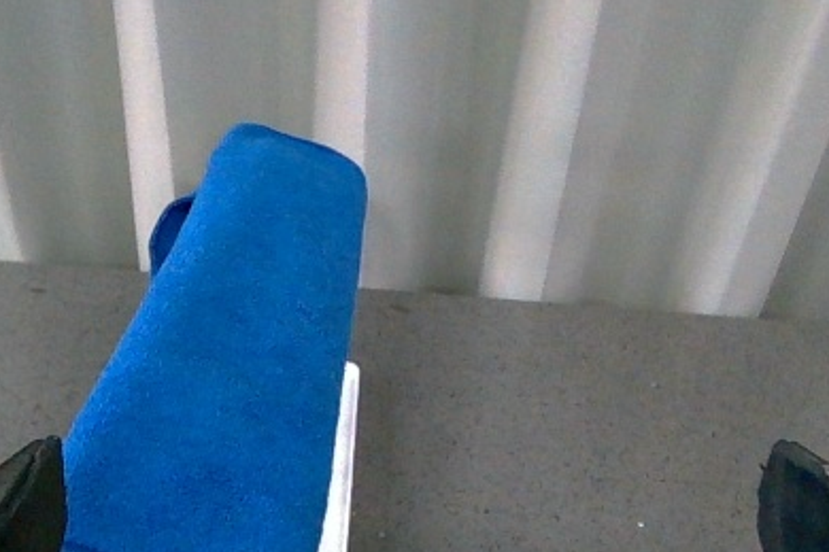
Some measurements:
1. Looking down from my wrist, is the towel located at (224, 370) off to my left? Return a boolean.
True
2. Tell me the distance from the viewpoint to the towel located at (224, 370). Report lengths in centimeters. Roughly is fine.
34
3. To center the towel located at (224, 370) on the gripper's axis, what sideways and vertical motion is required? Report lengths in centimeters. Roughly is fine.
left: 5, down: 13
